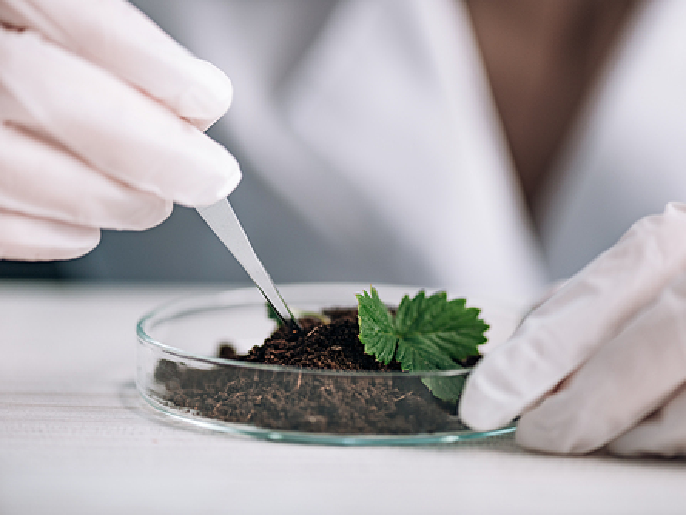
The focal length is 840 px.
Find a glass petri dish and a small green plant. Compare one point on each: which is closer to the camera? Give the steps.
Glass petri dish: pixel (293, 389), depth ≈ 19.9 cm
Small green plant: pixel (423, 336), depth ≈ 23.0 cm
Compare the depths: 19.9 < 23.0
Closer to the camera: glass petri dish
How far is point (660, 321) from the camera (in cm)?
19.2
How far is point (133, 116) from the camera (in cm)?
20.6
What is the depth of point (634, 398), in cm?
19.2
